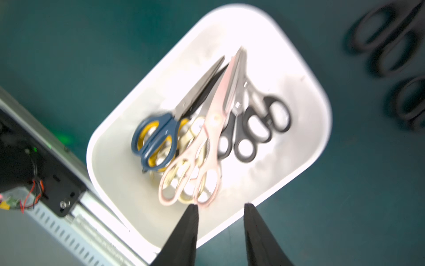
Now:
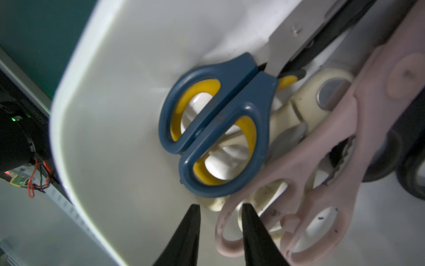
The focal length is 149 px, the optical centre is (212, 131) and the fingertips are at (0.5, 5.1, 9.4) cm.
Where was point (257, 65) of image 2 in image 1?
[172, 116]
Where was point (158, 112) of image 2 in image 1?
[131, 137]
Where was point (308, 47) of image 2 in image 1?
[190, 109]
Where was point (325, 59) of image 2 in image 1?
[198, 113]
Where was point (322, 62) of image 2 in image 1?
[198, 114]
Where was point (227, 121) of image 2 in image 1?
[161, 138]
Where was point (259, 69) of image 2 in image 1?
[172, 117]
